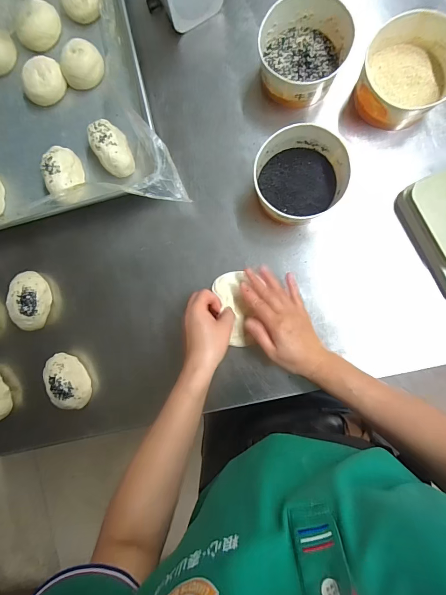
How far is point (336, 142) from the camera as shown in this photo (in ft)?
1.476

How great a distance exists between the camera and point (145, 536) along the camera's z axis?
1.052 feet

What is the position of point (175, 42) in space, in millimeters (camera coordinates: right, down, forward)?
(-80, -424, 532)

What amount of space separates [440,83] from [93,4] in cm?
55.6

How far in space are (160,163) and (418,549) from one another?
48.9cm

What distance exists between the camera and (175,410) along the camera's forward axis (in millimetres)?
384

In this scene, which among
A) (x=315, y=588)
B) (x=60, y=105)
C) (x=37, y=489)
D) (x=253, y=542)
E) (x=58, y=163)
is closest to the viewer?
(x=315, y=588)

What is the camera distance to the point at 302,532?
8.22 inches

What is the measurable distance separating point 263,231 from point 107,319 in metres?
0.295

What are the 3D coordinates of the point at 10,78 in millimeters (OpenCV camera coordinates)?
(-371, -381, 542)

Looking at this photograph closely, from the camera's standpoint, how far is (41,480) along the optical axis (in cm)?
145.3

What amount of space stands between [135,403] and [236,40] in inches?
23.80

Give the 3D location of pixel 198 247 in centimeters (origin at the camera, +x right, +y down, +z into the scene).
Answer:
(-4.1, -8.2, 52.3)

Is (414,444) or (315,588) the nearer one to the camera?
(315,588)

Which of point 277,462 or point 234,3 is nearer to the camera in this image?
point 277,462

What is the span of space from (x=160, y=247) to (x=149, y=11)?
394mm

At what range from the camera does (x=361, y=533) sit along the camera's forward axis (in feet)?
0.646

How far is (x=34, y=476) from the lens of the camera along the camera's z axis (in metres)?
1.440

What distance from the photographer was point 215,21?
1.740 feet

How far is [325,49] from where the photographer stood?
0.497 meters

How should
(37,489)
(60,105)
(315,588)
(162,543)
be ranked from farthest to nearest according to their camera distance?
(37,489), (60,105), (162,543), (315,588)

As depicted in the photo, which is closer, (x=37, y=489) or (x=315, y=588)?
(x=315, y=588)

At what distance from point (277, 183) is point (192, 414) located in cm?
35.1
